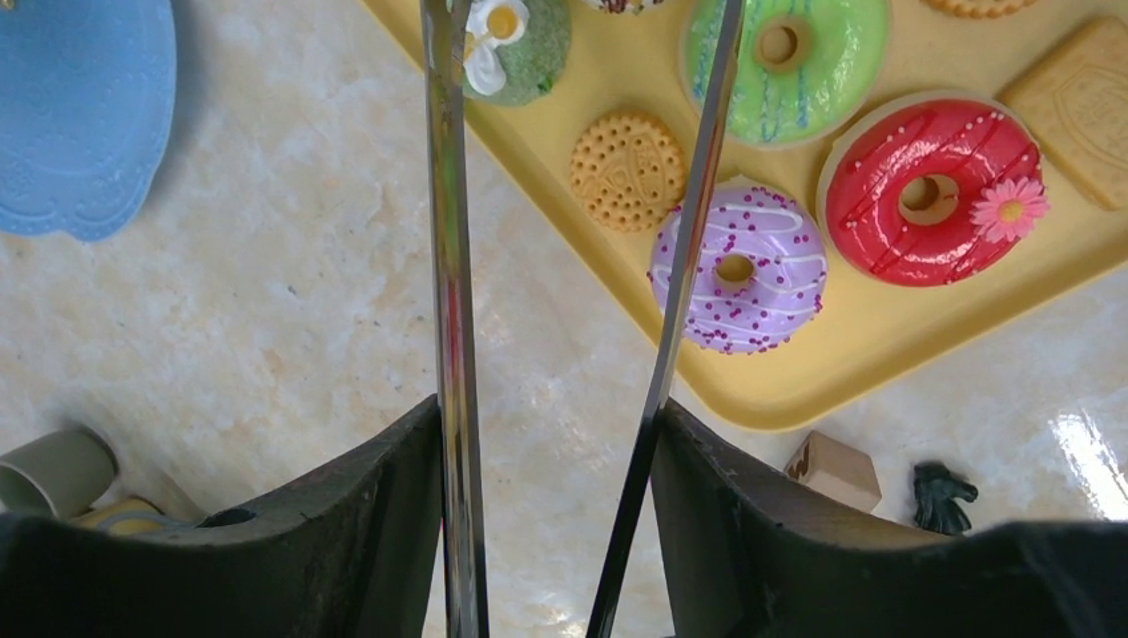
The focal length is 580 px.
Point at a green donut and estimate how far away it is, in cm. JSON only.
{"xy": [786, 60], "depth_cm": 19.3}
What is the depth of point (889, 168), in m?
0.190
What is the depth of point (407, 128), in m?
0.271
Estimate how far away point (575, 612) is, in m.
0.370
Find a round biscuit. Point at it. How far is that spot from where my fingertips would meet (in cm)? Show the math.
Where the fingertips would meet: pixel (549, 402), depth ≈ 14.9 cm
Round biscuit: pixel (628, 168), depth ≈ 23.5 cm
Forward = object depth - fingertip depth = 23.5 - 14.9 = 8.6 cm
Right of the fingertips ≈ 3.0 cm
Down from the fingertips ≈ -8.4 cm
Distance = √(forward² + right² + down²) = √(8.6² + 3.0² + (-8.4)²) = 12.4 cm
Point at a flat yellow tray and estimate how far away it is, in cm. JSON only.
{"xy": [851, 346], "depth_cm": 24.7}
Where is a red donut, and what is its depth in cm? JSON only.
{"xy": [931, 193], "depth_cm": 21.1}
